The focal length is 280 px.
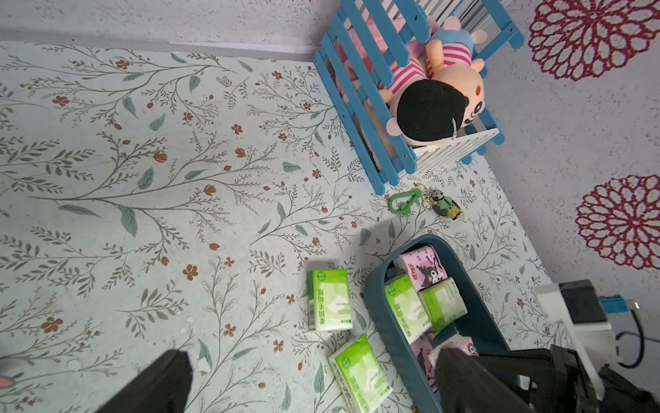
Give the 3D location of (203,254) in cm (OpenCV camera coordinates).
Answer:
(-16.1, 5.7, 34.4)

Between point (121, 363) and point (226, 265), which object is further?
point (226, 265)

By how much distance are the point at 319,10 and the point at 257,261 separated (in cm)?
46.1

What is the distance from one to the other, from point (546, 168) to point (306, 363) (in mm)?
677

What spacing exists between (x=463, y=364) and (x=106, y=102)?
471 millimetres

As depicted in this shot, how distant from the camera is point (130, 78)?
38.7 centimetres

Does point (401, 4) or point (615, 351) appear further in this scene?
point (401, 4)

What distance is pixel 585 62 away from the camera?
0.57 m

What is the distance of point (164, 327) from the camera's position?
29.8 cm

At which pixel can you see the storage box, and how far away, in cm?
[375,305], 39.5 cm

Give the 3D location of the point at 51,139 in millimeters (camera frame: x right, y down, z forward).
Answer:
(-332, -75, 316)

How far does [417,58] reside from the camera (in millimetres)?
511

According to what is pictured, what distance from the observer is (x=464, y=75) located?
1.614 ft

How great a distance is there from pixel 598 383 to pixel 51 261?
549 mm

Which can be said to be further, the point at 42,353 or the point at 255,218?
the point at 255,218

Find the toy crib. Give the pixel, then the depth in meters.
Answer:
[371,70], 0.464 meters

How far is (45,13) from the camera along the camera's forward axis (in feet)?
1.17

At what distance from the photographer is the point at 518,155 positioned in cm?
70.1

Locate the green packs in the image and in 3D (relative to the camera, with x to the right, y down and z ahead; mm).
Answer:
[328, 300], at (-3, 118, 368)

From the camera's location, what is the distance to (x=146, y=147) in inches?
14.18
